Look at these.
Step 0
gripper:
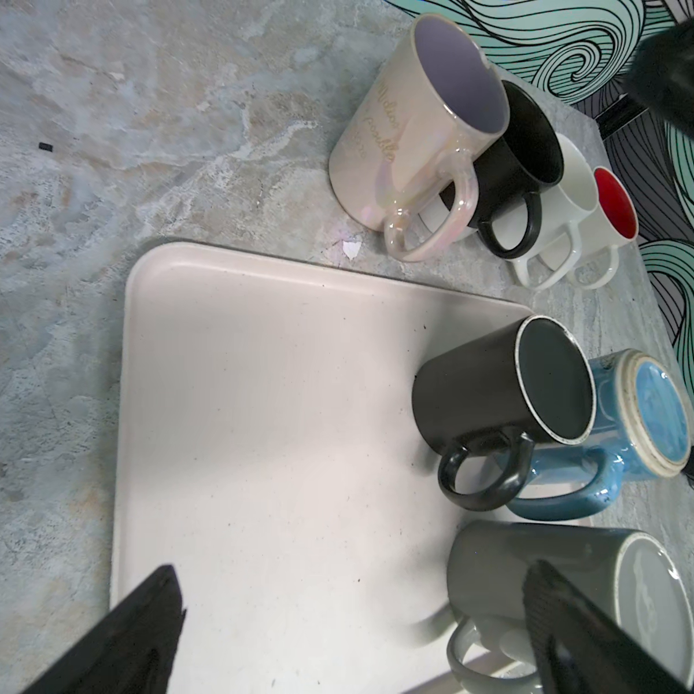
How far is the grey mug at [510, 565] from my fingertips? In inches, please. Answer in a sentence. The gap between the jaw tips and the grey mug at [510, 565] is about 8.0 inches.
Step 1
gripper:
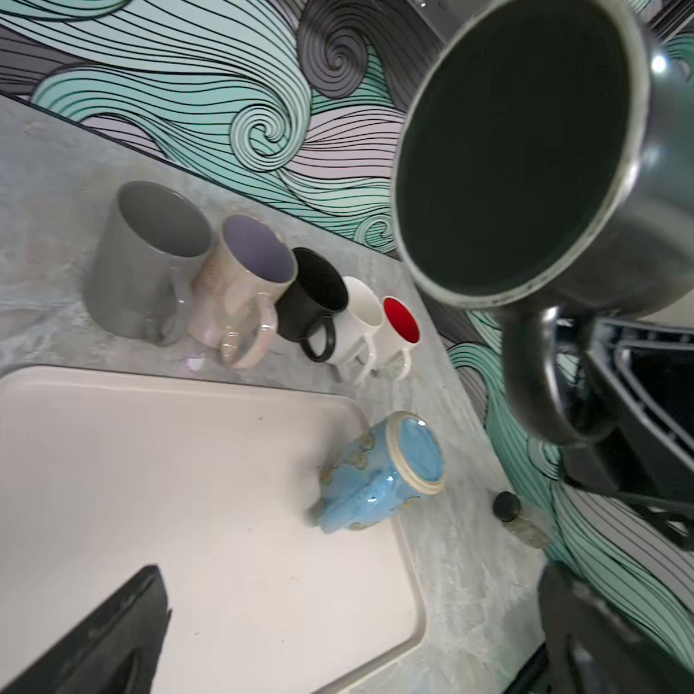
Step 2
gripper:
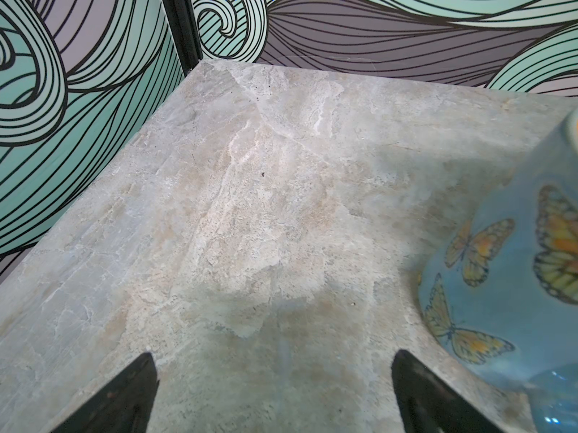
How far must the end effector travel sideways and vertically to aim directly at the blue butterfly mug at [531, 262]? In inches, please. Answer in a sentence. The planar move that aligns the end effector with the blue butterfly mug at [531, 262] is 3.8 inches to the right and 1.4 inches up.
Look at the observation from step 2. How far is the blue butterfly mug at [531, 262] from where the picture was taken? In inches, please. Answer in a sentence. The blue butterfly mug at [531, 262] is at a depth of 3.5 inches.
